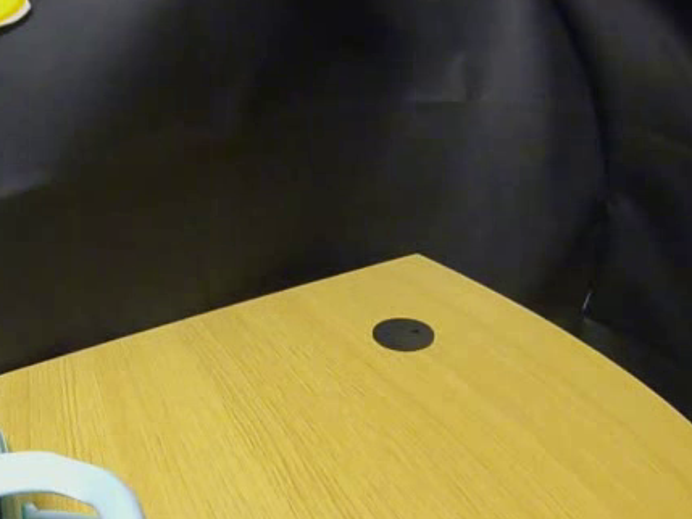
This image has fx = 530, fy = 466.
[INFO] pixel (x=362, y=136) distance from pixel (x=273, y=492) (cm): 37.1
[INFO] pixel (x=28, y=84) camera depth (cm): 32.2
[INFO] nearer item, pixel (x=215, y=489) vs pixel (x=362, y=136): pixel (x=215, y=489)
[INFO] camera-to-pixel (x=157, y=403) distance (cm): 35.0
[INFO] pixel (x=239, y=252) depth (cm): 46.8
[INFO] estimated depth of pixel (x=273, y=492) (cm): 27.9
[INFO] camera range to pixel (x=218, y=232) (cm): 45.0
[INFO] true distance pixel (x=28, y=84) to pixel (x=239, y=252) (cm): 24.7
